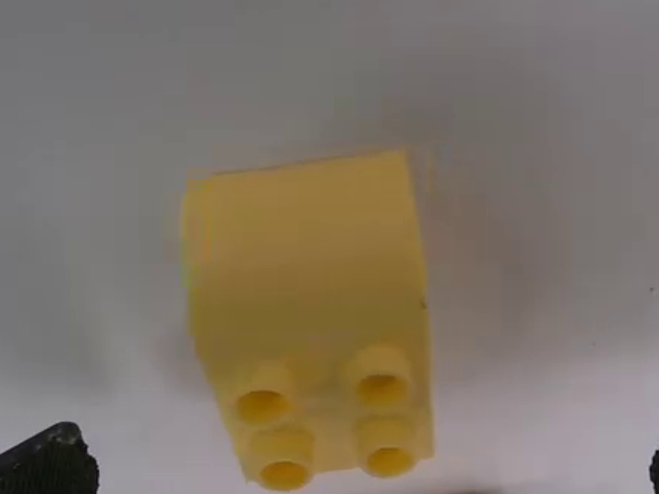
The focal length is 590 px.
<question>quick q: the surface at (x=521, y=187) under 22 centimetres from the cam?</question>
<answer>Yes</answer>
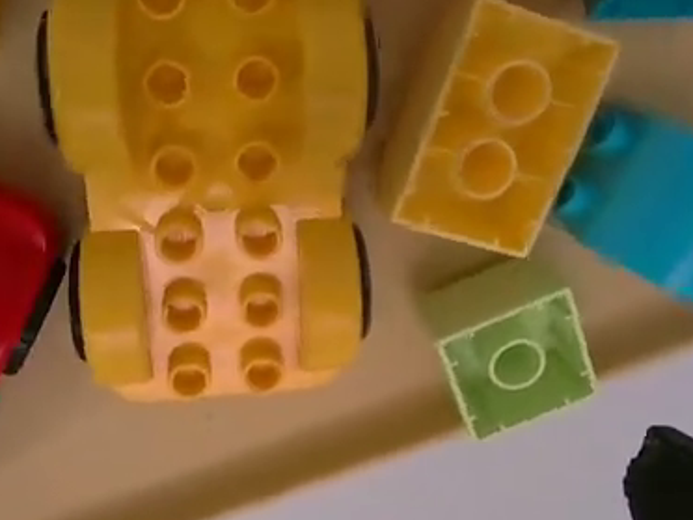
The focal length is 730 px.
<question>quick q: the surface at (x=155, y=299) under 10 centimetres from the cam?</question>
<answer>No</answer>
